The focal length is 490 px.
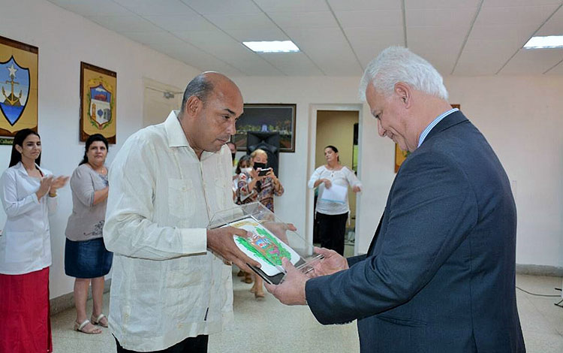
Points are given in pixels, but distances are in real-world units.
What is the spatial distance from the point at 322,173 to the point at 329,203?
1.62 ft

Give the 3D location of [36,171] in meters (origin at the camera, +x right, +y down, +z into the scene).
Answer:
(-1.79, -0.04, 3.57)

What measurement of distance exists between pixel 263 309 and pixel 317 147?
6223 millimetres

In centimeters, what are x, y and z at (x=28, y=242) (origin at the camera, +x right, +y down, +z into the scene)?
(-174, 46, 336)

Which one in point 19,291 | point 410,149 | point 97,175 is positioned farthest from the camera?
point 97,175

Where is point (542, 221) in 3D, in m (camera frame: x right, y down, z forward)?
(3.76, 0.64, 7.04)

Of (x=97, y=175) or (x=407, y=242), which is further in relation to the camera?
(x=97, y=175)

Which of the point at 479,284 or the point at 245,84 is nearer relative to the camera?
the point at 479,284

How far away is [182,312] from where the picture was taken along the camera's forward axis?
1.81 metres

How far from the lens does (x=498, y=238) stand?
1.22 metres

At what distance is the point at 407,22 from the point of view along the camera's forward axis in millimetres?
4613

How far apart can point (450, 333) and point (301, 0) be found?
3.38 metres

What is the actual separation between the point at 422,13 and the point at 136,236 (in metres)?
3.58

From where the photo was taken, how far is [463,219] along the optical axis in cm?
116

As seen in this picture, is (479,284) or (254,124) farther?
(254,124)

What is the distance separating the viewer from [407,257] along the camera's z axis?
1.17 m

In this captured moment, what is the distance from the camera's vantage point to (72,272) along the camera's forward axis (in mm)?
4133

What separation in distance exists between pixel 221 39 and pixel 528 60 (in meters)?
3.80

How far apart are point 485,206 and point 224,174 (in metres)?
1.18

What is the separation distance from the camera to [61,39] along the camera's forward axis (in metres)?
4.50

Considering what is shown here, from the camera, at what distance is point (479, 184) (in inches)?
46.6

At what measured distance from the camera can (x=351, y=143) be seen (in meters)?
10.6

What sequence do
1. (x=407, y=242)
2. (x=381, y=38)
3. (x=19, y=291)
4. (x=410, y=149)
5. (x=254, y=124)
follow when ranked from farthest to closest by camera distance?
(x=254, y=124)
(x=381, y=38)
(x=19, y=291)
(x=410, y=149)
(x=407, y=242)
